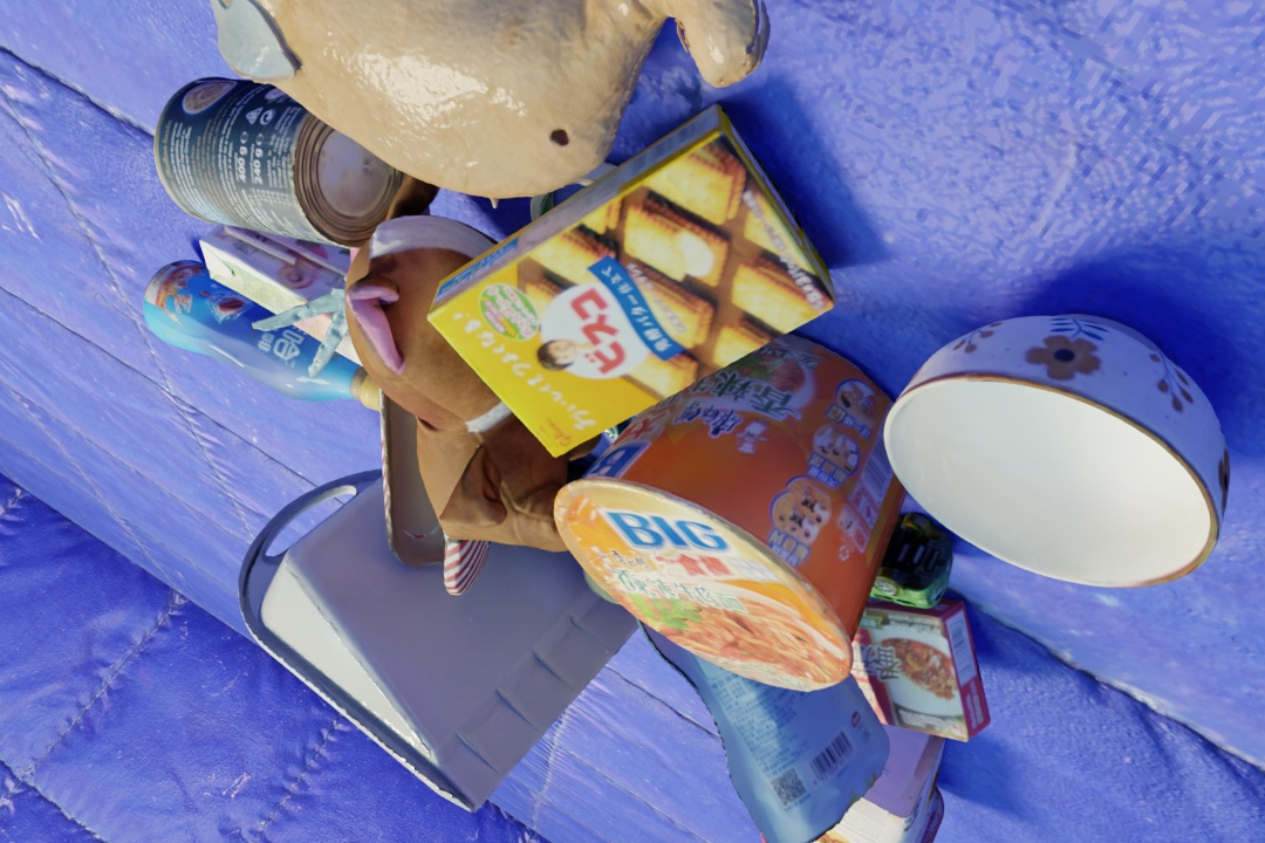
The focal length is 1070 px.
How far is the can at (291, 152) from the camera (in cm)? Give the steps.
Opposite edges: (154, 136), (401, 185)
Real size ≈ 12.5 cm
Size in pixels = sqrt((401 - 154)^2 + (185 - 136)^2) = 252 px
Distance = focal length * real size / size in pixels = 1070 * 12.5 / 252 = 53.1 cm
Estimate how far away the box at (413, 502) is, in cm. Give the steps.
Opposite edges: (380, 396), (481, 568)
Real size ≈ 12.5 cm
Size in pixels = sqrt((481 - 380)^2 + (568 - 396)^2) = 199 px
Distance = focal length * real size / size in pixels = 1070 * 12.5 / 199 = 67.2 cm
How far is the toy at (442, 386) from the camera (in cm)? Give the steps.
Opposite edges: (398, 198), (565, 550)
Real size ≈ 19.3 cm
Size in pixels = sqrt((565 - 398)^2 + (550 - 198)^2) = 390 px
Distance = focal length * real size / size in pixels = 1070 * 19.3 / 390 = 53.0 cm
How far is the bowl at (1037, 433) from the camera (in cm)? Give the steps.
Opposite edges: (884, 446), (1227, 446)
Real size ≈ 12.3 cm
Size in pixels = 1227 - 884 = 343 px
Distance = focal length * real size / size in pixels = 1070 * 12.3 / 343 = 38.4 cm
